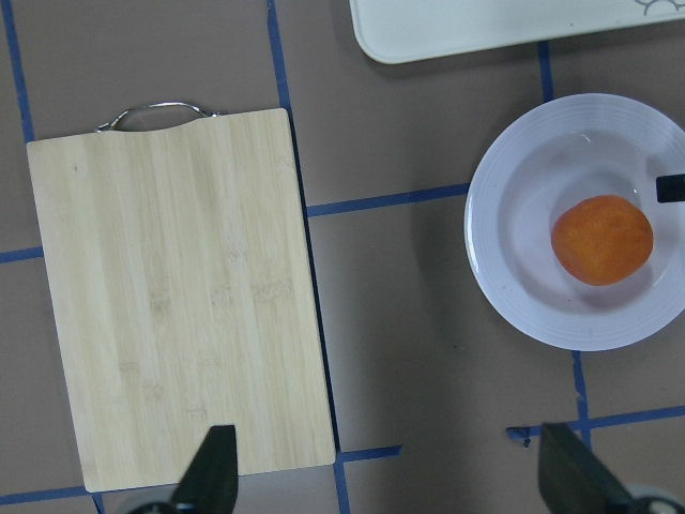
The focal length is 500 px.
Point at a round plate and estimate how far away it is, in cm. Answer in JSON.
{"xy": [581, 147], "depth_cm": 44.6}
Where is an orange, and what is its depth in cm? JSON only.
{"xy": [603, 238], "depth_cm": 40.2}
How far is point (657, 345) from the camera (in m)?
0.477
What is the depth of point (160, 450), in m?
0.471
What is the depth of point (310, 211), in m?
0.467
